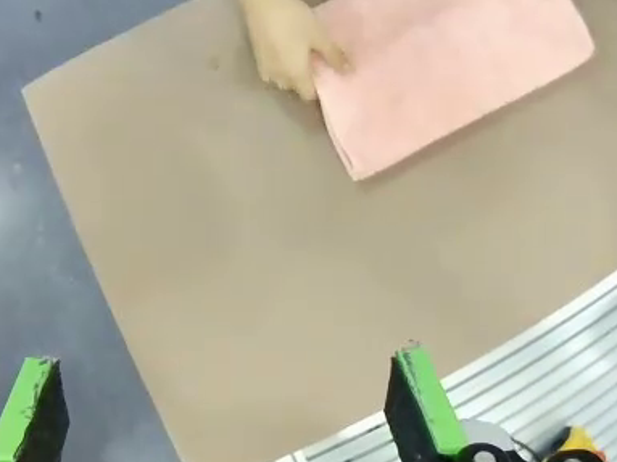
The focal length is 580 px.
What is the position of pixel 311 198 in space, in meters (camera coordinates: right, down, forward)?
(0.004, -0.040, 0.734)

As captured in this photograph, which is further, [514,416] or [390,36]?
[514,416]

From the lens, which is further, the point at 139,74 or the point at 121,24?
the point at 121,24

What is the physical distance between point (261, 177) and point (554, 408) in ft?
1.959

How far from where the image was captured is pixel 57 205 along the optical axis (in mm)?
1591

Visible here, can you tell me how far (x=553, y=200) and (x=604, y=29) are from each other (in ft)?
0.956

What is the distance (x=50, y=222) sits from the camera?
158.5cm

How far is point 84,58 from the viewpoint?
2.411ft

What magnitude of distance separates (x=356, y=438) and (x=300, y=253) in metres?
0.321

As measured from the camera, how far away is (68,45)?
163.4cm

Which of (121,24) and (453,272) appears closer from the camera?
(453,272)

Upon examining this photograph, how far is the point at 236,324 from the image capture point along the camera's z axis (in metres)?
0.714

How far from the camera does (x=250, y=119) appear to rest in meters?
0.740

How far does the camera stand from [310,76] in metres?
0.675

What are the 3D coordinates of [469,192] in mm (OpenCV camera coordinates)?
(212, -49, 747)

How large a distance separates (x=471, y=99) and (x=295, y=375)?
412 mm

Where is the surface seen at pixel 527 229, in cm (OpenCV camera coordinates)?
(29.4, 0.0, 74.7)

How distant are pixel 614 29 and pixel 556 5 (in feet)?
0.466

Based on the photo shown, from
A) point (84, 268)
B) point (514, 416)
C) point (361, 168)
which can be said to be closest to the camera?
point (361, 168)

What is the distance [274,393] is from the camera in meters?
0.708

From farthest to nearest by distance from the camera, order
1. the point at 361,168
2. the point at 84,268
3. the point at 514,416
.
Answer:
the point at 84,268, the point at 514,416, the point at 361,168

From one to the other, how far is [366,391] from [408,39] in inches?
17.58

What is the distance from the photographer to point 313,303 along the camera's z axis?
72.2 cm
